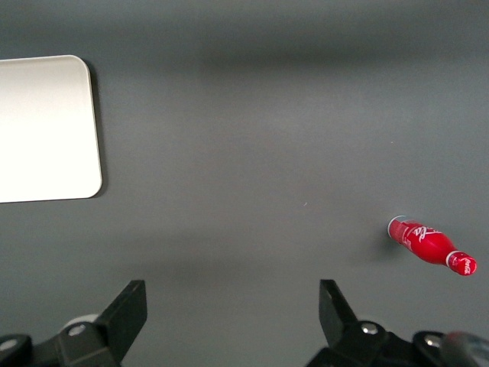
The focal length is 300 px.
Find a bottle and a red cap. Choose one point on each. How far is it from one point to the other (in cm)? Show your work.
Bottle: at (426, 242), depth ≈ 43.7 cm
Red cap: at (461, 263), depth ≈ 37.4 cm
Offset across the image ≈ 1.5 cm
Depth offset = 43.7 - 37.4 = 6.3 cm
Total distance = sqrt(offset across the image^2 + depth offset^2) = sqrt(1.5^2 + 6.3^2) = 6.5 cm
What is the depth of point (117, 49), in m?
0.538
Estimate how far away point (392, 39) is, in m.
0.523
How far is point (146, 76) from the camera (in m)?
0.541
